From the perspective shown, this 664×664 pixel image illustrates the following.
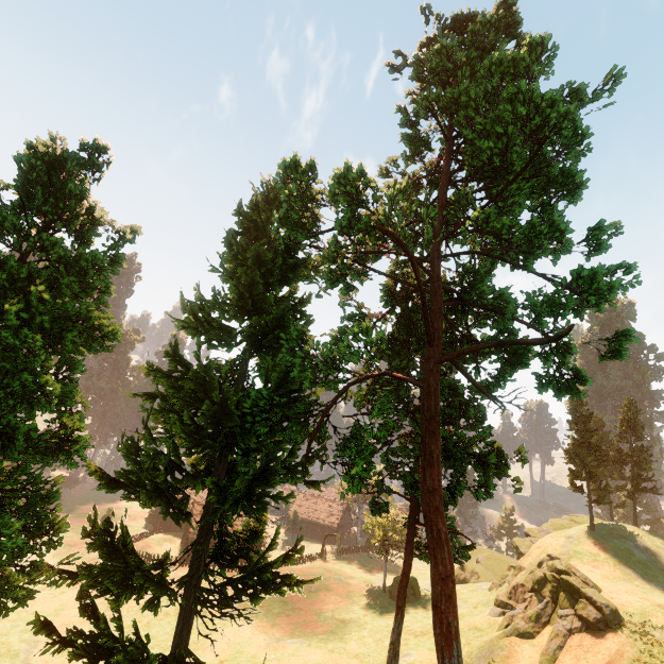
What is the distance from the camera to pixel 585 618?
25.3 metres

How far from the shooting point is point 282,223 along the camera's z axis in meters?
15.6

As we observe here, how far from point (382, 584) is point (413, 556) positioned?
29093 mm

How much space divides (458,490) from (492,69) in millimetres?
19825

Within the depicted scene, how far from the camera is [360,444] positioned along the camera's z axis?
14359mm

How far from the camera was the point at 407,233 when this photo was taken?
637 inches

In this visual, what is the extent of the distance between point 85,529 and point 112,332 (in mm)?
9769

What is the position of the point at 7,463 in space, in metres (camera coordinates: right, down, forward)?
(-57.05, 23.24, 60.04)

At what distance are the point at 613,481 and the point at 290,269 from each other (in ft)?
316

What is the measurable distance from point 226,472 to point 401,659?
26585 millimetres

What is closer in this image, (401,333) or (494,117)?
(494,117)

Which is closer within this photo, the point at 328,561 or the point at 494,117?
the point at 494,117

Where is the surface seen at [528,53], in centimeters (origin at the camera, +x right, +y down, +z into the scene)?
(770, -1088, 1332)

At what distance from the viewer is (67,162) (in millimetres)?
10554

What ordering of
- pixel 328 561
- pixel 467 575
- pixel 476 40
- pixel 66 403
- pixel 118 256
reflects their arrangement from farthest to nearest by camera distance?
1. pixel 328 561
2. pixel 467 575
3. pixel 476 40
4. pixel 118 256
5. pixel 66 403

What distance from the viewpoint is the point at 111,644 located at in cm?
1286

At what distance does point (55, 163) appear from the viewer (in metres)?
9.76

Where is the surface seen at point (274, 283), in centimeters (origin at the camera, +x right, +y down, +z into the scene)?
(-299, -254, 1778)

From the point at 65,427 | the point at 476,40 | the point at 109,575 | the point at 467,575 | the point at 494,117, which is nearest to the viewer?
the point at 65,427

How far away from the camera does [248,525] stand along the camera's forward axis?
19887 millimetres

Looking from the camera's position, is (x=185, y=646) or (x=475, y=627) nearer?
(x=185, y=646)

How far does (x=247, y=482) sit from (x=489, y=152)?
15.5 meters

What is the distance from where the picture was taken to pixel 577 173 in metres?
15.7
